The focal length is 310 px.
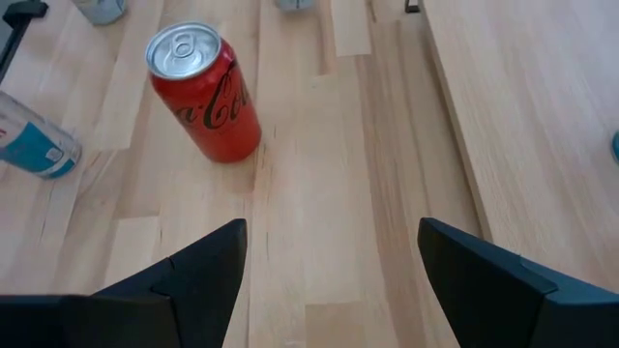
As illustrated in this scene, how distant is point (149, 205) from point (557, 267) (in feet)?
1.12

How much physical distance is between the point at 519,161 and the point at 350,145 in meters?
0.14

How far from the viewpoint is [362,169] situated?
11.98 inches

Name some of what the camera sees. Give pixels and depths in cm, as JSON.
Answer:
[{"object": "cola can", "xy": [205, 92], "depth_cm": 22.1}]

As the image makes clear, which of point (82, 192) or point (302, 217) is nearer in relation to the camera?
point (302, 217)

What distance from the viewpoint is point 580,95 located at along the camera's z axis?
0.876ft

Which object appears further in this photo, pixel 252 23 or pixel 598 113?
pixel 252 23

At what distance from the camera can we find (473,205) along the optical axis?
28.0cm

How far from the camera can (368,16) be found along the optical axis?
392 millimetres

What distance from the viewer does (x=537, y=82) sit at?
0.28 m

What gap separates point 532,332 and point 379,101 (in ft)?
0.98

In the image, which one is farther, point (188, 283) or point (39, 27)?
point (39, 27)

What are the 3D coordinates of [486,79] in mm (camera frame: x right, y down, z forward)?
(163, -87, 282)

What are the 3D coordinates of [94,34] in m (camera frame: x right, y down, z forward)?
(-0.288, -0.192, 0.422)

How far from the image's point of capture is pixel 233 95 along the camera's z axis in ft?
0.79

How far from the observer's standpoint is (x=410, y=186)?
29.3 cm

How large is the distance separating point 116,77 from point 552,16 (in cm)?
48.4

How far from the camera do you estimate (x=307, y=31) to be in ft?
1.28
